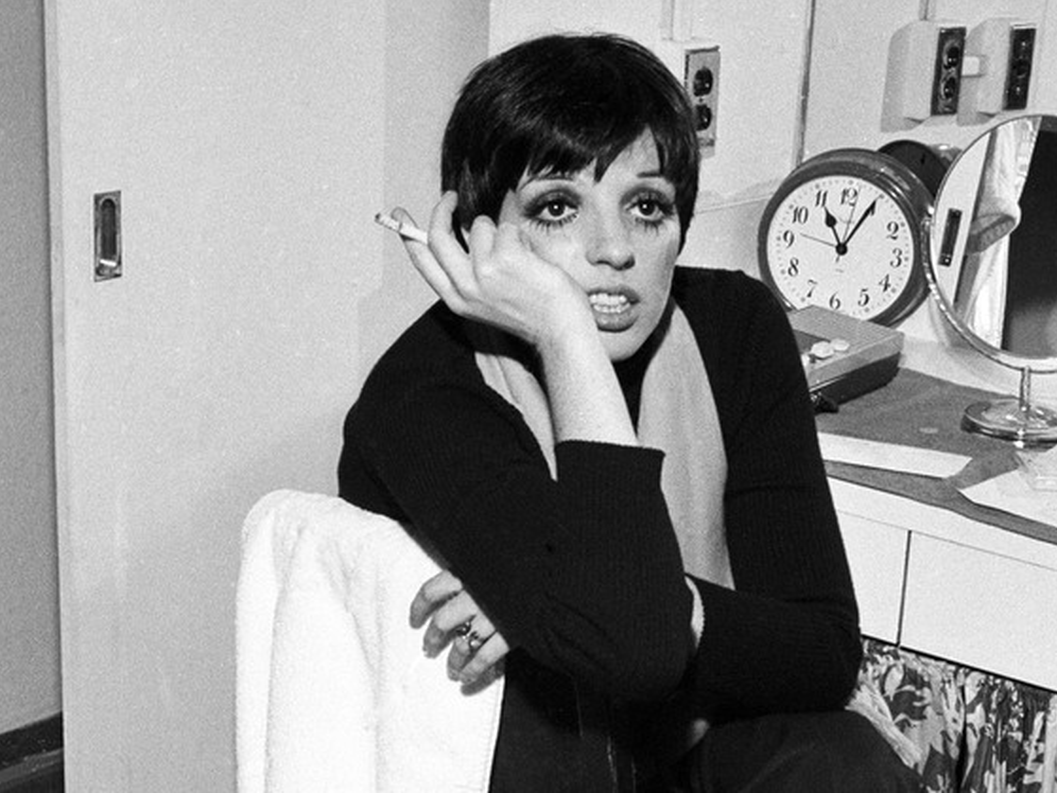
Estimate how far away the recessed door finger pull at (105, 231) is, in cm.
177.2
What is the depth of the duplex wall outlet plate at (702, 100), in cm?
225.4
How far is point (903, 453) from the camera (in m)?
1.851
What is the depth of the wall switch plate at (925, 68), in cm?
232.0
